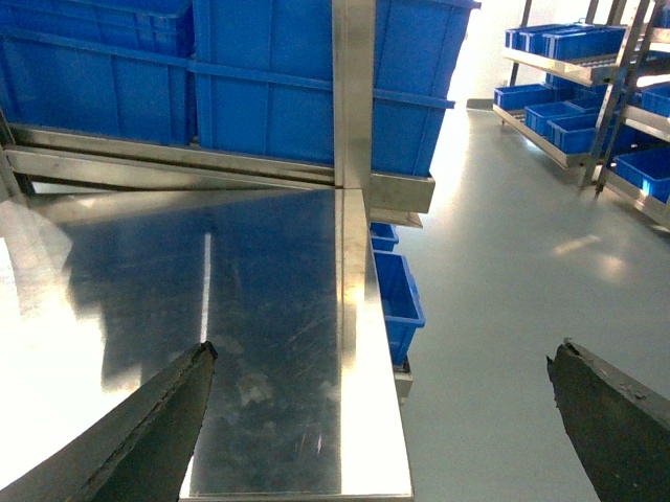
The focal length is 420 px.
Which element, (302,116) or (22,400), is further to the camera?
(302,116)

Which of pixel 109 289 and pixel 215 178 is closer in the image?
pixel 109 289

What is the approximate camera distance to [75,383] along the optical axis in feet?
1.205

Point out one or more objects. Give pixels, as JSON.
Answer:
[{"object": "small blue bin", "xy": [396, 299]}]

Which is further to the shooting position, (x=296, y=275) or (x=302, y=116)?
(x=302, y=116)

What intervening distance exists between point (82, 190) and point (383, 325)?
0.660 meters

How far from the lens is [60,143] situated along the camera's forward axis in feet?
2.481

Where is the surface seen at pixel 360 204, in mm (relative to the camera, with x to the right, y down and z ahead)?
(33, -94, 701)

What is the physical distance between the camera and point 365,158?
730 mm

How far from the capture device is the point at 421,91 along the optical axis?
2.471 ft

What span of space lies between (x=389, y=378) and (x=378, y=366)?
0.054ft

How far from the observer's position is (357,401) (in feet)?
1.156

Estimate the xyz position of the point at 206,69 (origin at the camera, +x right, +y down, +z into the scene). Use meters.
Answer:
(-0.233, -0.333, 0.721)

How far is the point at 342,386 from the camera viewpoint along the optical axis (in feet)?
1.201

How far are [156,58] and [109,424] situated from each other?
0.849 meters

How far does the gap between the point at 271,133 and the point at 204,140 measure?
13.1 centimetres

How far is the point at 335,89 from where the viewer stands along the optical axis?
67.1 cm

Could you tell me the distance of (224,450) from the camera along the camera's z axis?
0.312 metres
